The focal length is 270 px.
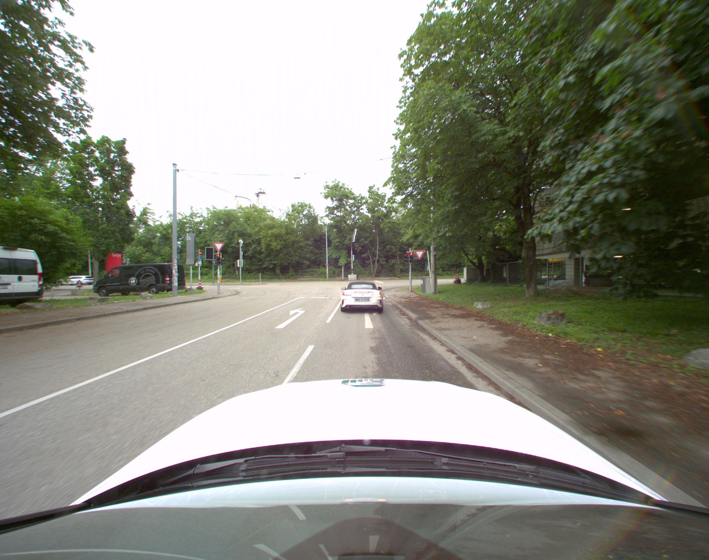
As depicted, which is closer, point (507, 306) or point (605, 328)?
point (605, 328)

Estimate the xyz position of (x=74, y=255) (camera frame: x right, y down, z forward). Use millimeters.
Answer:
(-15301, -1223, 14237)

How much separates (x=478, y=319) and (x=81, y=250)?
65.8ft

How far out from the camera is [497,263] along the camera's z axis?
69.1 feet

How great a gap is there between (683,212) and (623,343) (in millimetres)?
2816

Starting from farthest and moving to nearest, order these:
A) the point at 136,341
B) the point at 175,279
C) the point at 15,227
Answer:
the point at 175,279, the point at 15,227, the point at 136,341

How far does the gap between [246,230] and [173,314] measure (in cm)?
3799

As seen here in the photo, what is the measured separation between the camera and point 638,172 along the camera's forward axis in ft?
11.5

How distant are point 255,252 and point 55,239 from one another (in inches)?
1332

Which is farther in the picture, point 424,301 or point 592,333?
point 424,301

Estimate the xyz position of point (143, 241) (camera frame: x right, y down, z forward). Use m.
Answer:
(-38.80, -6.61, 47.64)

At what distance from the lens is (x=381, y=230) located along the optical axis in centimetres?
4544

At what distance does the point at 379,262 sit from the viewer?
166 ft

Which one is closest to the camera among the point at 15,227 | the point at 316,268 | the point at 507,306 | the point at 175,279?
the point at 507,306

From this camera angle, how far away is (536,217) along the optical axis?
534 centimetres

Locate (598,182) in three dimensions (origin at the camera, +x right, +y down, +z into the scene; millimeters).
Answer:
(3144, -1246, 3491)

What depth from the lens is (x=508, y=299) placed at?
38.7ft

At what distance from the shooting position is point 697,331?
15.9ft

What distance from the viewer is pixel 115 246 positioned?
2454cm

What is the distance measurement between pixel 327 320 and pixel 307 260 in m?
39.2

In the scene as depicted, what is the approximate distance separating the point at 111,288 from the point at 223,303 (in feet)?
36.5

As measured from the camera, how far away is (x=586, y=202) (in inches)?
144

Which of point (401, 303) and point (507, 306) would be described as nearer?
point (507, 306)
